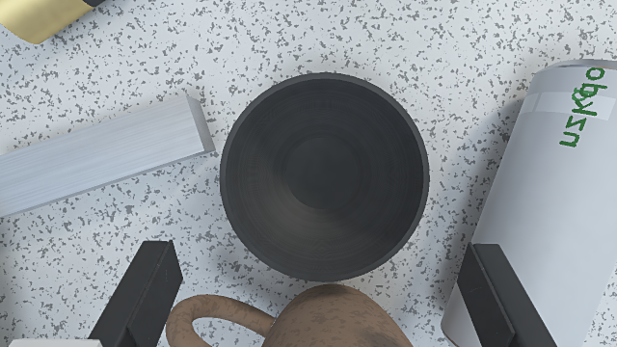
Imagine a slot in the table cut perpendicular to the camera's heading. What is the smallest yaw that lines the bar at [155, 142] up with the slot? approximately 18 degrees
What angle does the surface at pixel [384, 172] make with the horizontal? approximately 42 degrees
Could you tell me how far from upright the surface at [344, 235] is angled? approximately 44 degrees
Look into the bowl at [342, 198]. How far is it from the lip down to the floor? approximately 3.5cm
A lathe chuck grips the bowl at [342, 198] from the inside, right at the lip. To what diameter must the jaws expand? approximately 8.3cm
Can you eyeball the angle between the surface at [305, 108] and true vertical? approximately 41 degrees
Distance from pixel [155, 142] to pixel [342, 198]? approximately 9.4cm
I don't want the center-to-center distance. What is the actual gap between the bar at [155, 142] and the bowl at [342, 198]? approximately 1.4cm
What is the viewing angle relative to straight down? approximately 4 degrees
